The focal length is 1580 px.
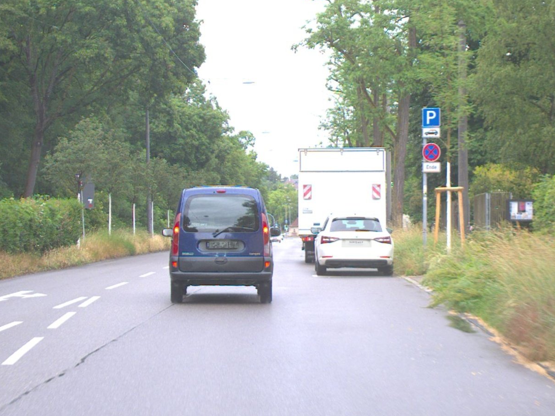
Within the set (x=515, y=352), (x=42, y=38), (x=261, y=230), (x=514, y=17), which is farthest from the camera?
(x=42, y=38)

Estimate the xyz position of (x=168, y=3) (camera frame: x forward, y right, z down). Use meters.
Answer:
(75.93, -5.26, -9.78)

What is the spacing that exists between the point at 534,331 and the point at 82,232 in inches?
1336

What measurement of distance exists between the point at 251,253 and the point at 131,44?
2031 inches

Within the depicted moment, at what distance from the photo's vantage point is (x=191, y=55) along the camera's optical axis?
258 ft

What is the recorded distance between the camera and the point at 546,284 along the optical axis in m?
17.2

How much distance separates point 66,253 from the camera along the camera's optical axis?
4629 centimetres

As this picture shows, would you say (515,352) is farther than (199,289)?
No

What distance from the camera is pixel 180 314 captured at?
21.8 m

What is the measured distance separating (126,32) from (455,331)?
55519 mm

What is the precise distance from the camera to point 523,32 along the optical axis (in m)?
59.1

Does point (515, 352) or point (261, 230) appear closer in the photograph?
point (515, 352)

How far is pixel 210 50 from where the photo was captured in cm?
7918

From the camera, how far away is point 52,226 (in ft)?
144

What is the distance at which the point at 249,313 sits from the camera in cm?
2359

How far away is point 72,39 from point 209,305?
5483 centimetres

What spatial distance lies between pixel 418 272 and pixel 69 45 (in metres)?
45.1

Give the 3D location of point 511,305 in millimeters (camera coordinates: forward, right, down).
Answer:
(17643, 2609, 1081)

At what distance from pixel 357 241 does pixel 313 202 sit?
958 centimetres

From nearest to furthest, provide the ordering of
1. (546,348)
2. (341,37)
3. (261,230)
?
(546,348)
(261,230)
(341,37)

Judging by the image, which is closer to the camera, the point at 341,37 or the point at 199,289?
the point at 199,289

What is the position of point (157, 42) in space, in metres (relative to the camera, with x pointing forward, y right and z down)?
(74.78, -5.69, -7.79)

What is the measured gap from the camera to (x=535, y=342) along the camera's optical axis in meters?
15.5
